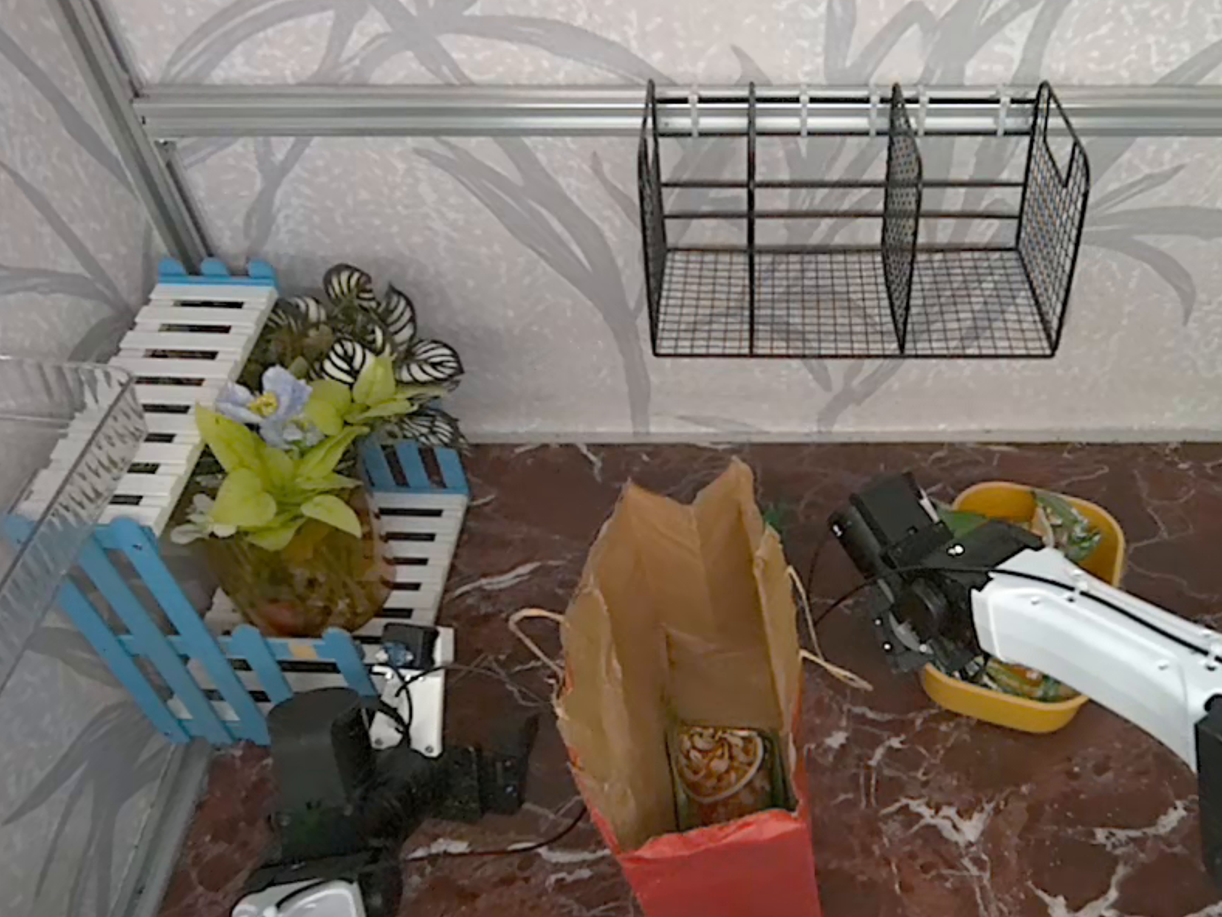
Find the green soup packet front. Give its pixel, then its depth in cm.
(724, 772), 95.9 cm
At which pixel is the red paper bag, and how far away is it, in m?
(688, 666), 1.020 m
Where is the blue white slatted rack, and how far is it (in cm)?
(98, 533), 79.2 cm
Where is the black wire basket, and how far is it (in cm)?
(773, 223), 107.8 cm
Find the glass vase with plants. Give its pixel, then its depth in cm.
(339, 358), 89.9 cm
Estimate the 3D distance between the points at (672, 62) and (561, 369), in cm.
36.2
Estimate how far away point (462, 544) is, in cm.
115.0
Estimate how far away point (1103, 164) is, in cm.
103.6
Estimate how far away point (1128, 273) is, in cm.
112.5
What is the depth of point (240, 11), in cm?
92.0
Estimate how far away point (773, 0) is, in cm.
91.8
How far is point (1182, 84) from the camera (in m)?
0.975
